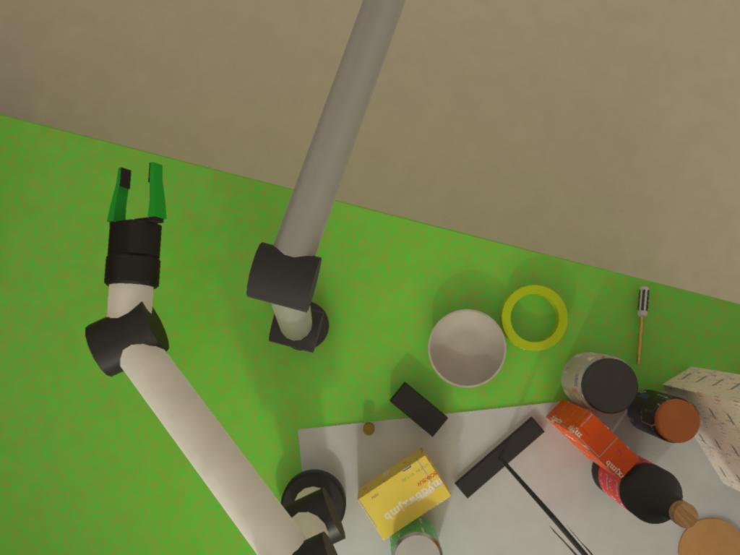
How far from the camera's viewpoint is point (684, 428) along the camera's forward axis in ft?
3.955

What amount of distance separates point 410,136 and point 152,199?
966mm

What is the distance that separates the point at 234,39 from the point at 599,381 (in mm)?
1249

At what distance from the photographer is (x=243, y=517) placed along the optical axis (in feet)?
3.369

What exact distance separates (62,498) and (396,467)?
20.85 inches

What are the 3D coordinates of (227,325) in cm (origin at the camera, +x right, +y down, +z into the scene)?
(-22.7, 7.6, 135.7)

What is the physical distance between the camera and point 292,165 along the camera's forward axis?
200.1 centimetres

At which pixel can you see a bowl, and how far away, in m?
(467, 348), 1.350 m

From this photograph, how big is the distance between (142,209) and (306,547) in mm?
628

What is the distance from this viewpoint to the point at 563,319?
133.2cm

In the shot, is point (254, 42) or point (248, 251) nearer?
point (248, 251)

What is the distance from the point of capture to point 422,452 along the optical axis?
1300 mm

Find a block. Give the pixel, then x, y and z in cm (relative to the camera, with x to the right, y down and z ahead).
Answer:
(418, 409), at (7.6, 20.4, 132.1)

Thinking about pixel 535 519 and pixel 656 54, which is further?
pixel 656 54

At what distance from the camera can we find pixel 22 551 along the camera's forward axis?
1342mm

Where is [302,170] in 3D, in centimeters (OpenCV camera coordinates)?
(-7.2, -11.3, 90.3)

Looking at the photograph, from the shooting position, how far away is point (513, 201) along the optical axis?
78.61 inches

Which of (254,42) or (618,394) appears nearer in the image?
(618,394)

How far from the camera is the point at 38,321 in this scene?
1357mm
